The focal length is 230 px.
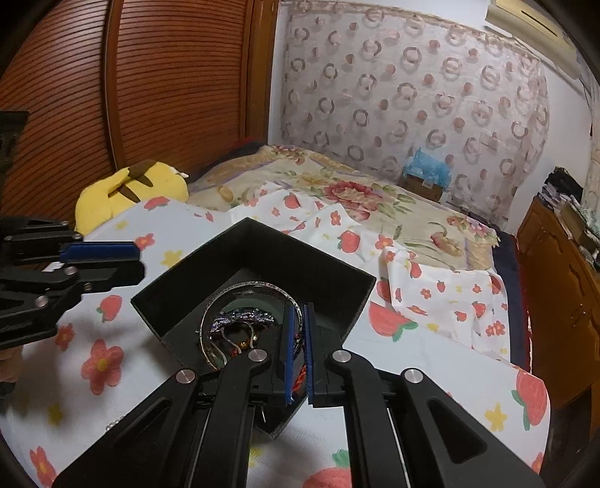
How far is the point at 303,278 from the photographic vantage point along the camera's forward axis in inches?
7.83

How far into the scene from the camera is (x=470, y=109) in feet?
3.653

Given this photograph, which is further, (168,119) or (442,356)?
(168,119)

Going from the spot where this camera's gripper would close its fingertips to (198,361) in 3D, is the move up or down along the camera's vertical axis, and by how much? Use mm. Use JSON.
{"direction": "down", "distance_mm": 50}

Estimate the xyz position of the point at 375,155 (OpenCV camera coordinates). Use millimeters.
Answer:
(652, -826, 1759)

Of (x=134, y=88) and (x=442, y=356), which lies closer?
(x=442, y=356)

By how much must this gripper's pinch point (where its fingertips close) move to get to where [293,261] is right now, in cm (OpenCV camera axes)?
(-0.6, -3.0, 6.8)

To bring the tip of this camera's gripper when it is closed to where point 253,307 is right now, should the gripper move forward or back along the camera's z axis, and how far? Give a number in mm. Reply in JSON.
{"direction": "forward", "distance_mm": 48}

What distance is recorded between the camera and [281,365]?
76mm

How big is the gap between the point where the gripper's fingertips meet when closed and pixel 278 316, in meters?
0.050

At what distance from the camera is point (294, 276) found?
0.204 m

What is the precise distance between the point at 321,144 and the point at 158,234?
1980mm

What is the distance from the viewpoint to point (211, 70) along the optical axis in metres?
0.746

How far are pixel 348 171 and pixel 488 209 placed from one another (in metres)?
1.296

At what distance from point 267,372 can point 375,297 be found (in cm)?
50.9

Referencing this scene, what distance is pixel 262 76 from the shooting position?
5.141 feet

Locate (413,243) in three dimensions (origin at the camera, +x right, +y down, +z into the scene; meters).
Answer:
(0.431, -0.038, 0.795)

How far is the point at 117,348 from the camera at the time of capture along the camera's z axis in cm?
15.0

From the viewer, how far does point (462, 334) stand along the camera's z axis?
387 millimetres

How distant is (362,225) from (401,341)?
0.697 m

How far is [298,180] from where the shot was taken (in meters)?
1.066

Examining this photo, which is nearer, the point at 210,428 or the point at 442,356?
the point at 210,428

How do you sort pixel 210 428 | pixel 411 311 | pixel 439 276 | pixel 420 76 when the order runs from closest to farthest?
pixel 210 428, pixel 411 311, pixel 439 276, pixel 420 76

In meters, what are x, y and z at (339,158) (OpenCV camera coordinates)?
(0.363, -0.857, 1.945)

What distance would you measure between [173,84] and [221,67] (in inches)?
11.11

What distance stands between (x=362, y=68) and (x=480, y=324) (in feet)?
6.190

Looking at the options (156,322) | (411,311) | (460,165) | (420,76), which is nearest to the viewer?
(156,322)
